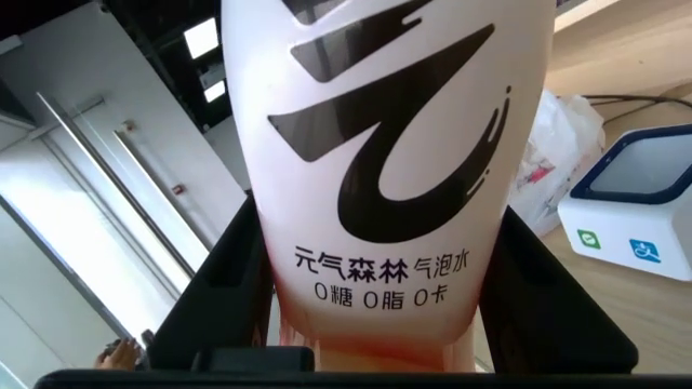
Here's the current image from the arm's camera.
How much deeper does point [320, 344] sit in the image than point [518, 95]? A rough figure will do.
1 in

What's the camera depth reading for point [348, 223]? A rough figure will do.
3 in

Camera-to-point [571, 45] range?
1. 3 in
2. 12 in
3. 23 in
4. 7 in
3. 23 in

